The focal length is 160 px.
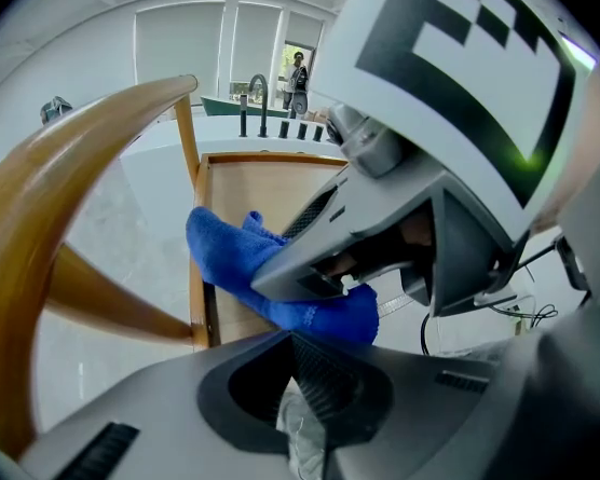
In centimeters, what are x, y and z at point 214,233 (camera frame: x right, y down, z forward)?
(-6.9, -0.6, 12.2)

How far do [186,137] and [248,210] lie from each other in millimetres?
137

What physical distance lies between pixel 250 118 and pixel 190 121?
114.0cm

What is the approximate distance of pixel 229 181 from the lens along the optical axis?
224 mm

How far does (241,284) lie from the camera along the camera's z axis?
12.6 cm

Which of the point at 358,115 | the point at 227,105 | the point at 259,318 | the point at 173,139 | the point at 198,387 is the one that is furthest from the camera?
the point at 227,105

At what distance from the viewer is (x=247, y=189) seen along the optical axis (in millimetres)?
222

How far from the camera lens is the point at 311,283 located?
0.10m

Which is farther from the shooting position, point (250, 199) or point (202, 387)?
point (250, 199)

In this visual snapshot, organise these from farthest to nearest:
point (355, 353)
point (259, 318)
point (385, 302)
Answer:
1. point (385, 302)
2. point (259, 318)
3. point (355, 353)

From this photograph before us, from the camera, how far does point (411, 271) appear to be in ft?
0.33

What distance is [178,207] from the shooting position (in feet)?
2.49

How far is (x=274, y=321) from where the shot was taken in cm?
12.8

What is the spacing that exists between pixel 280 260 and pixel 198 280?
2.97 inches

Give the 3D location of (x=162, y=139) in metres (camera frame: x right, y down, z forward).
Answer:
(-0.655, -0.504, 0.575)

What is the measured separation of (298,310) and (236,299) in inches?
2.20

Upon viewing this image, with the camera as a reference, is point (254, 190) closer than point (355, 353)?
No

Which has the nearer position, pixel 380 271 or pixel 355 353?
pixel 355 353

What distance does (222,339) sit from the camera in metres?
0.11

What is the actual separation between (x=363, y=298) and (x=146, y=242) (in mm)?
1237

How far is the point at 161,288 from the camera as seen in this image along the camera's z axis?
0.67 metres

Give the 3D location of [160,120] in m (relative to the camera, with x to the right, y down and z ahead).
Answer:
(-2.222, -2.015, 1.802)

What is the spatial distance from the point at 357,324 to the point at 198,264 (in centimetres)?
13.1
